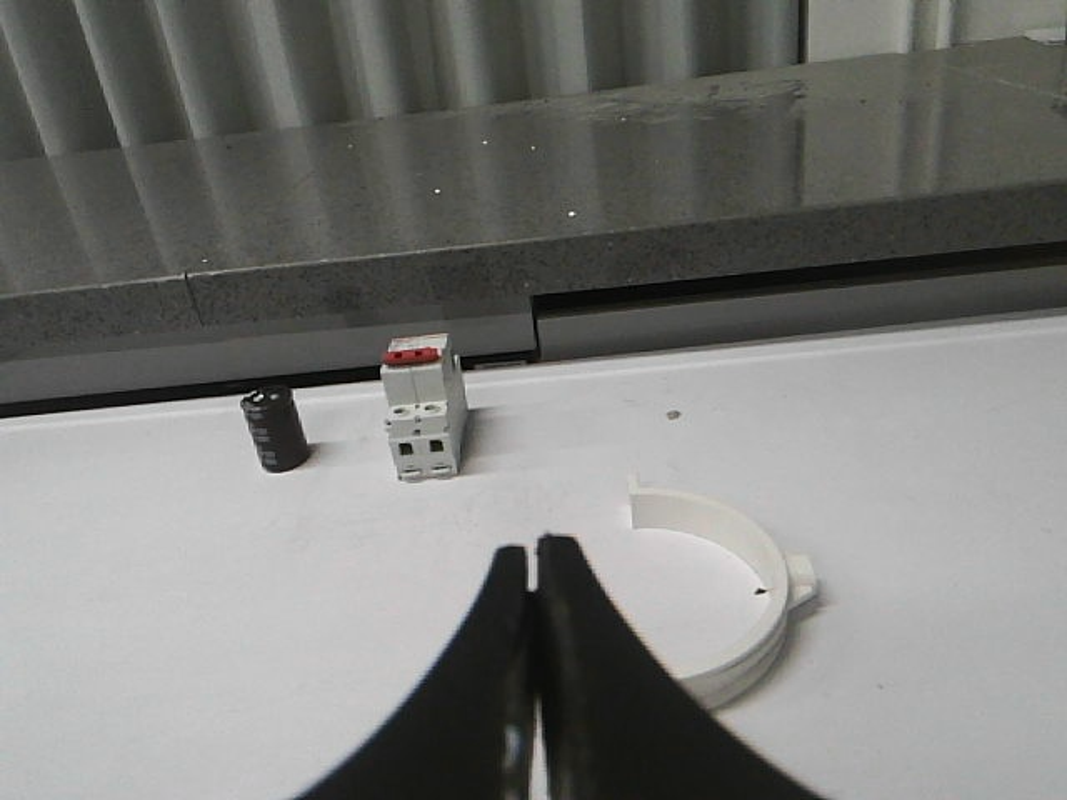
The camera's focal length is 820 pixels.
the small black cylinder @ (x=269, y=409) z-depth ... 489 mm.
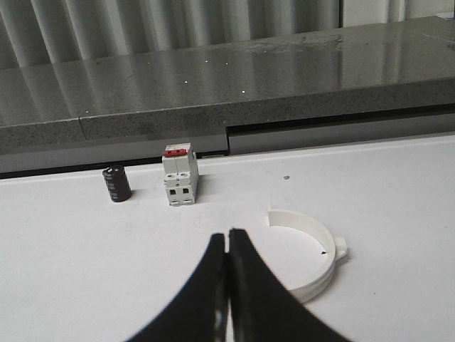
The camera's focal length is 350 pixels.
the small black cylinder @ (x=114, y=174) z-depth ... 489 mm.
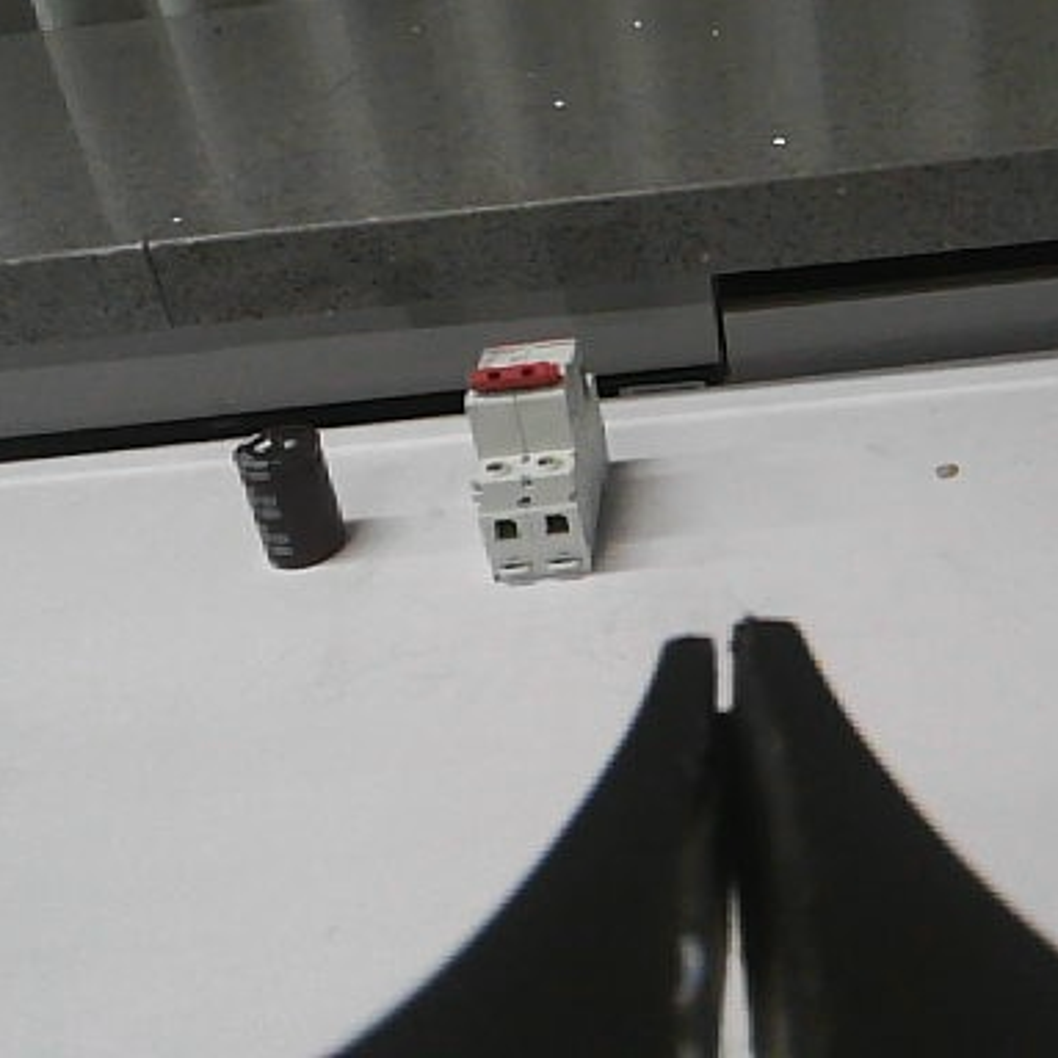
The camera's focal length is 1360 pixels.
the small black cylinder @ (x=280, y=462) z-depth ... 489 mm.
